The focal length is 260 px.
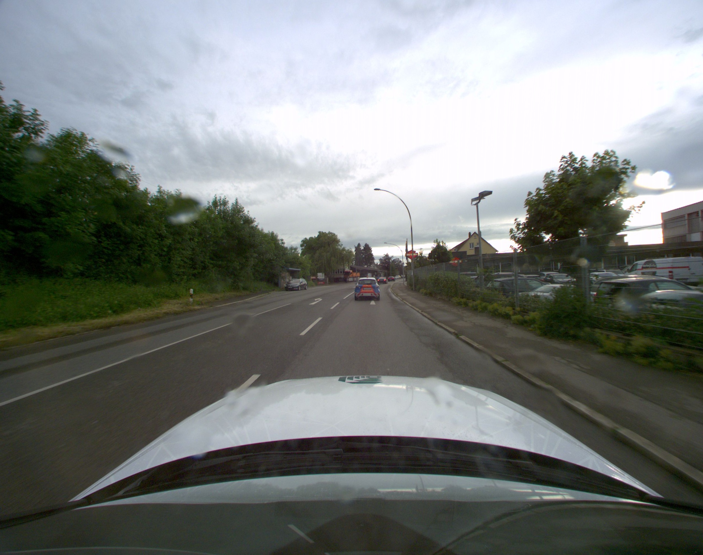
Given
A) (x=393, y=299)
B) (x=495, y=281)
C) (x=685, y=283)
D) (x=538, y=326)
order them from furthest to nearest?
(x=393, y=299) → (x=495, y=281) → (x=538, y=326) → (x=685, y=283)

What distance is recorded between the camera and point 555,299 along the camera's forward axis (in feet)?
19.5

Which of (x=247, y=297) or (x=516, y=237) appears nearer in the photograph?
(x=516, y=237)

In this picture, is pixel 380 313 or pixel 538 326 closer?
pixel 538 326

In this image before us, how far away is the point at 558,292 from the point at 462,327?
93.4 inches

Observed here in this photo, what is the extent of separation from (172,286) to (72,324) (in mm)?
7942

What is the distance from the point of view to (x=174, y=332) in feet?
25.3

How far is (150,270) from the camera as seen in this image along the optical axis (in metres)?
15.0

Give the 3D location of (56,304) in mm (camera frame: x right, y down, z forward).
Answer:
(-10739, 1022, 9419)

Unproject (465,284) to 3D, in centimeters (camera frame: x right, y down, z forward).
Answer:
(518, 39, 1256)

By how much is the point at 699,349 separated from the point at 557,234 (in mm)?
5752

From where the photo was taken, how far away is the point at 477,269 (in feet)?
33.1

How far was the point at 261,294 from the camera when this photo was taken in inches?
935

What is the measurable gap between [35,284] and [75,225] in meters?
2.49

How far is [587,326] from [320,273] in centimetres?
6448

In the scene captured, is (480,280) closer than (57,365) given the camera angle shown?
No

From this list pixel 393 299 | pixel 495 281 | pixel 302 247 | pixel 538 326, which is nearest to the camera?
pixel 538 326

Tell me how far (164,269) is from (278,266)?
18190 mm

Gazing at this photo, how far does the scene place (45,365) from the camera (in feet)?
16.1

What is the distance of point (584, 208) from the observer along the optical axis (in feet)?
26.3

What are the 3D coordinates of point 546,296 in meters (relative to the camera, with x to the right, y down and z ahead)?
(4.41, 0.46, 6.11)

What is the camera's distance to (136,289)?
13.2 m

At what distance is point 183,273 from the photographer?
61.3 ft
